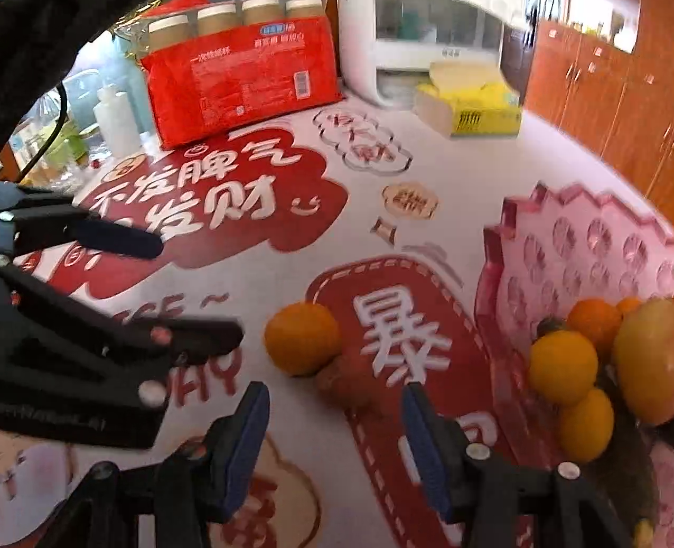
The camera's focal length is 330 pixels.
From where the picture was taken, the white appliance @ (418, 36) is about 14.3 inches away.
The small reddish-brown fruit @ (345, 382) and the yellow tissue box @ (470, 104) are 15.1 inches apart.
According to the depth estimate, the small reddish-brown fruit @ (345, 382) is 5.6 inches from the camera.
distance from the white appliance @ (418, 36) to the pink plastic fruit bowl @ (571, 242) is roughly 14.6 inches
